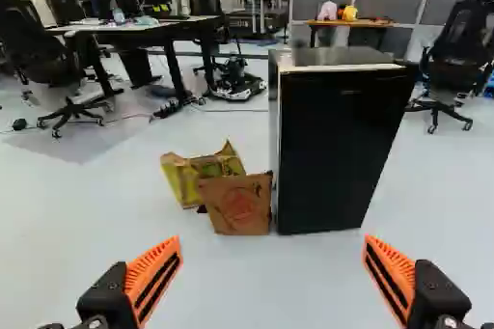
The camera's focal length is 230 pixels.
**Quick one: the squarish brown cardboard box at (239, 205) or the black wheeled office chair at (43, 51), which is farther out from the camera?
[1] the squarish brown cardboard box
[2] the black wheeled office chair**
[2] the black wheeled office chair

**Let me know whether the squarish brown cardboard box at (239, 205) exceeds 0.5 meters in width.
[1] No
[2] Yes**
[1] No

